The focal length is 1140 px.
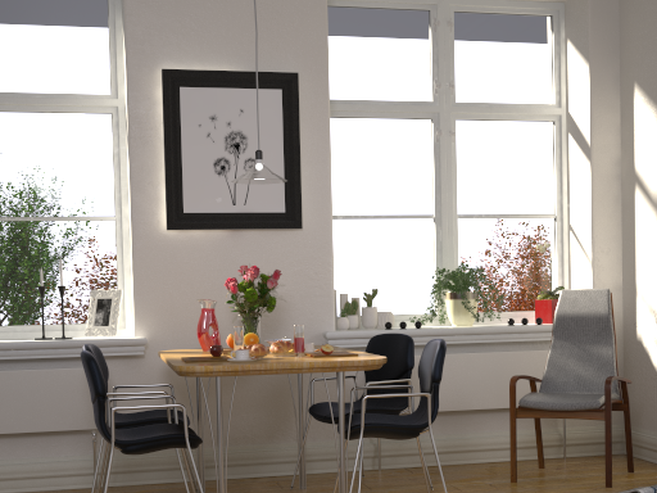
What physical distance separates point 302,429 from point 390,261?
1.47m

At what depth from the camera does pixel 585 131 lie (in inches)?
271

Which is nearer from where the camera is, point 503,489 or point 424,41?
point 503,489

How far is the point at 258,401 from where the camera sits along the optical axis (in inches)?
251

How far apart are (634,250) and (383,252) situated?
1.51 m

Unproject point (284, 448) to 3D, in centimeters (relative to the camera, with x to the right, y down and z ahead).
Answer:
(-25, 114, 636)

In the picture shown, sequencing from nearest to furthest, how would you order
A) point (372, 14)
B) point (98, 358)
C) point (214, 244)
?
point (98, 358)
point (214, 244)
point (372, 14)

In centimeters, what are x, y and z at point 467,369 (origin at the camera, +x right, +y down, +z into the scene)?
(81, 71, 651)

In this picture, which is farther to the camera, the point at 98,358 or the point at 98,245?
the point at 98,245

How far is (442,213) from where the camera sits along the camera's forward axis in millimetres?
6993

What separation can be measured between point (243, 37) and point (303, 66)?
36cm

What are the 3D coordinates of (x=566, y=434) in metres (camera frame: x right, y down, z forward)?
(1.43, 1.13, 6.69)

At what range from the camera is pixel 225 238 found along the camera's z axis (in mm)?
6366

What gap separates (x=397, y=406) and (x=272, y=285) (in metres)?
0.89

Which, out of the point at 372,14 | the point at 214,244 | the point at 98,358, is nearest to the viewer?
the point at 98,358

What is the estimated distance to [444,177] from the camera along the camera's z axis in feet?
23.0

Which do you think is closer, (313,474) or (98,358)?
(98,358)

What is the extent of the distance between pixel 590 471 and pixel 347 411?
4.84ft

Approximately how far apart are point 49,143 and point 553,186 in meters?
3.06

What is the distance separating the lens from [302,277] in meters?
6.44

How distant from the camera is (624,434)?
6.72 meters

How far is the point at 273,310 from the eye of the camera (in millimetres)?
6401

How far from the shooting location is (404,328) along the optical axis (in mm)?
6542
